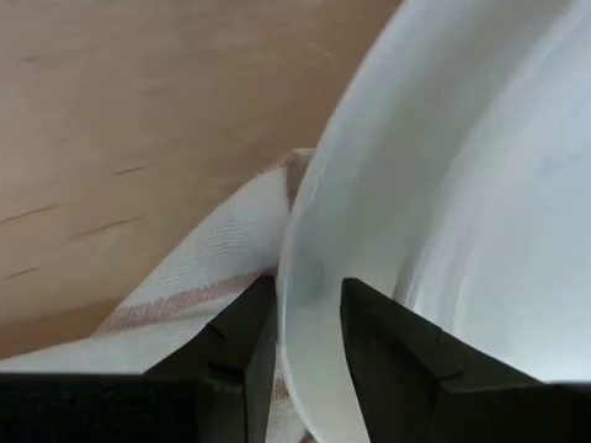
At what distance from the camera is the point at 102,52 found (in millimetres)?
83

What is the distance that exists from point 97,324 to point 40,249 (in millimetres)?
31

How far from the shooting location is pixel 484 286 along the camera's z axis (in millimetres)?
122

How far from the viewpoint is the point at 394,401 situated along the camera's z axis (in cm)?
7.0

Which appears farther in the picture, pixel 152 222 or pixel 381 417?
pixel 152 222

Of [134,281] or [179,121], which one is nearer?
[179,121]

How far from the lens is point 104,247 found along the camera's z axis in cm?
10.7

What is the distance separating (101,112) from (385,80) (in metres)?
0.068

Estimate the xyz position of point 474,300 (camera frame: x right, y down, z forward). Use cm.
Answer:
(5.3, 2.4, 12.4)

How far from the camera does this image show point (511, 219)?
0.117 metres

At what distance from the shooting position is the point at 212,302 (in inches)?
4.22

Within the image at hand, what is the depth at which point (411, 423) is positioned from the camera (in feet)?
0.209

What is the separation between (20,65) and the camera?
0.263 ft

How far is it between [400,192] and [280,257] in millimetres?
38

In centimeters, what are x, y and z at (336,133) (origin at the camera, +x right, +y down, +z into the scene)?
(1.0, -2.3, 10.4)

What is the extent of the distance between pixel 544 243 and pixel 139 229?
0.114 metres

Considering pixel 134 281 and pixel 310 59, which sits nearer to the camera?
pixel 310 59

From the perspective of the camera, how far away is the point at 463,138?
10.9 centimetres

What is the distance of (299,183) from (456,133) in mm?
43

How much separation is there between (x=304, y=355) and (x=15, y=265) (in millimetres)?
86

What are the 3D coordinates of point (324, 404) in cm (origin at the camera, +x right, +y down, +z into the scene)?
(0.9, 5.5, 12.1)
